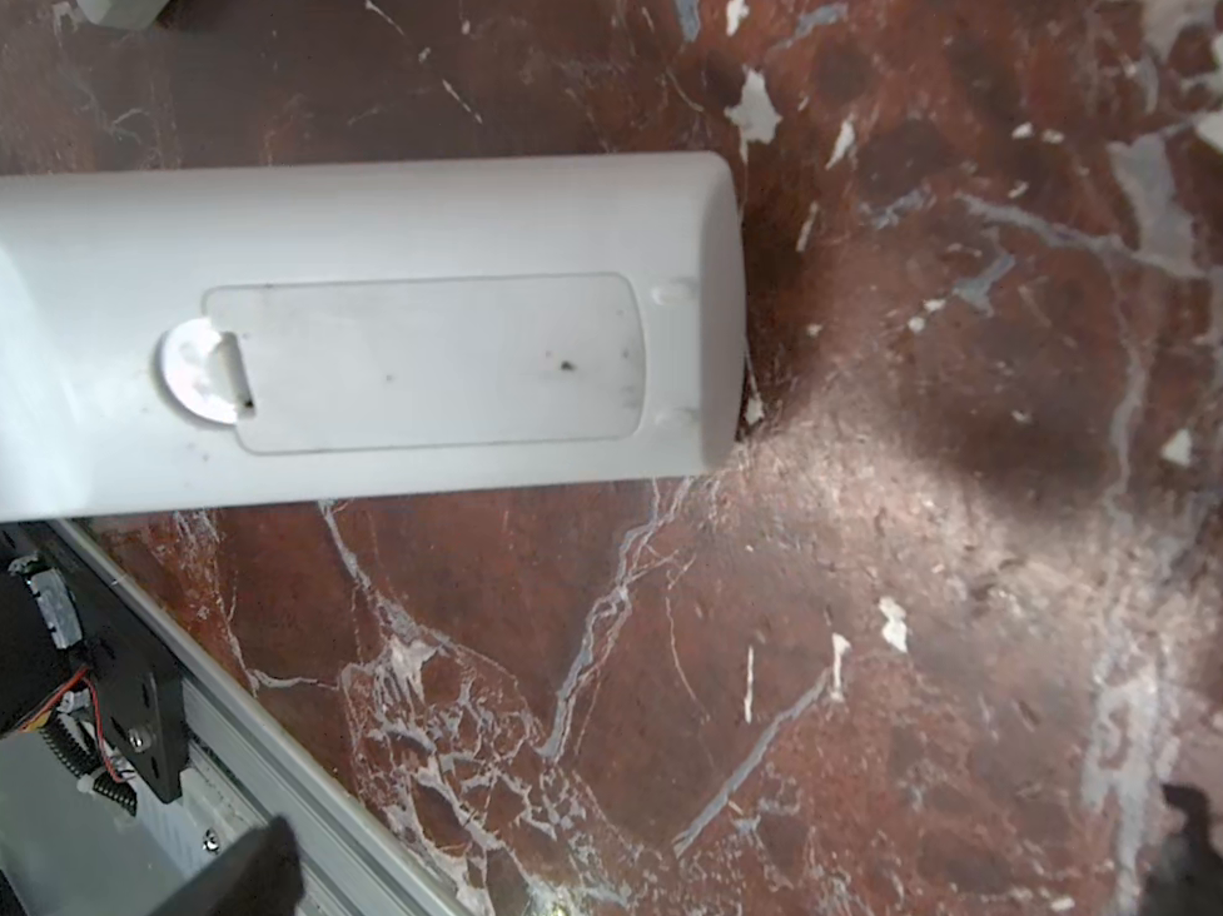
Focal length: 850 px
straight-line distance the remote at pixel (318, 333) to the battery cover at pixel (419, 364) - 14 mm
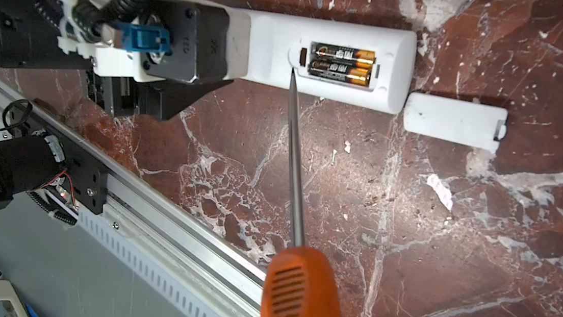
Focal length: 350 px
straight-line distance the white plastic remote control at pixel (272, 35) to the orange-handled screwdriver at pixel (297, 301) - 204 mm
